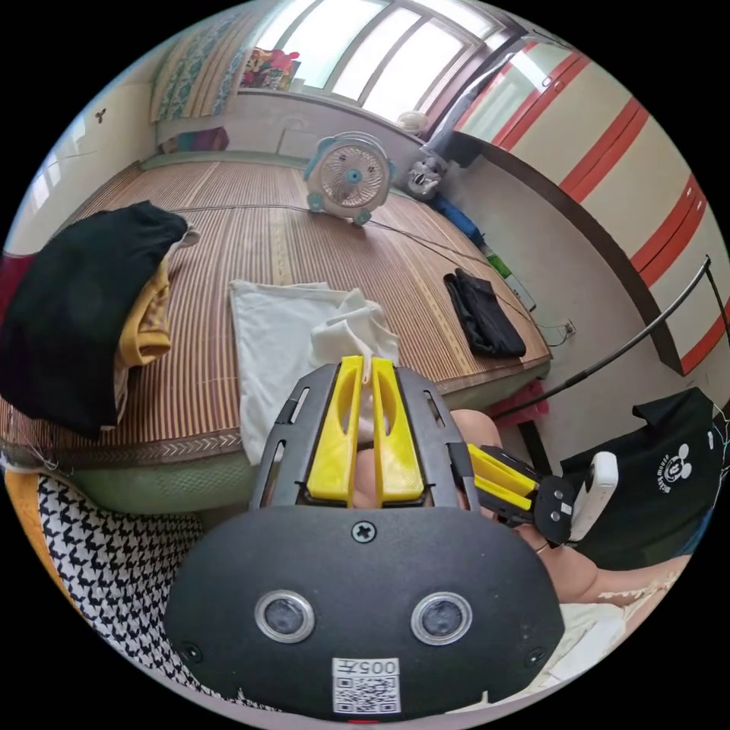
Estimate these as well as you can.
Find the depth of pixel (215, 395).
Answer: 0.274 metres
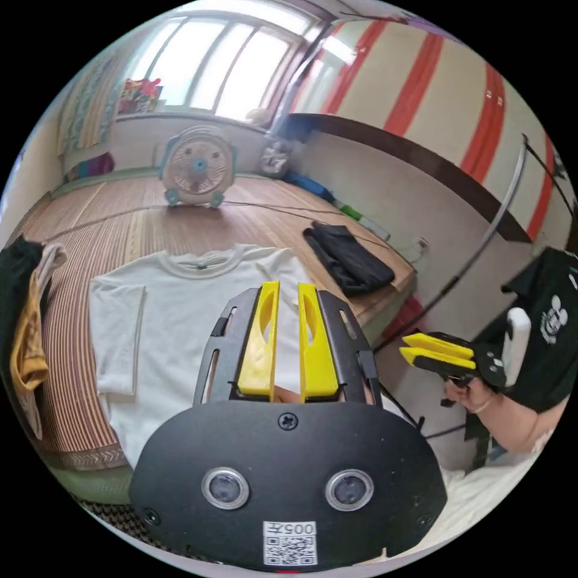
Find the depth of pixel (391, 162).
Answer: 1.015 metres
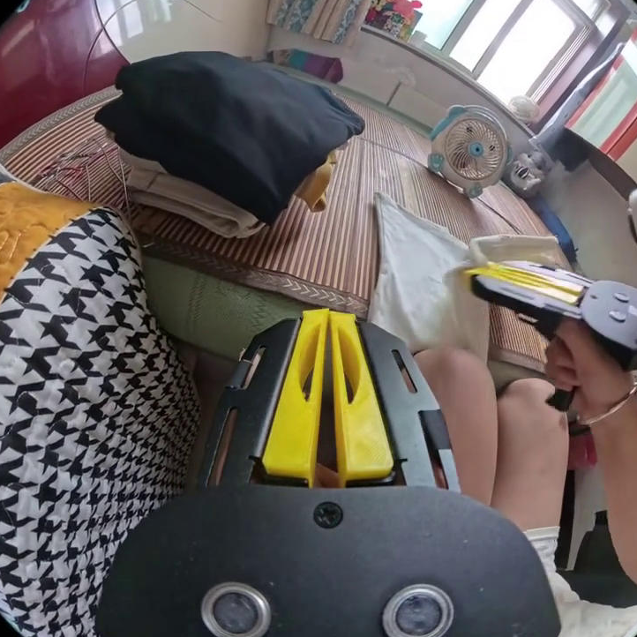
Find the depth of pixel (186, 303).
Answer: 0.296 metres
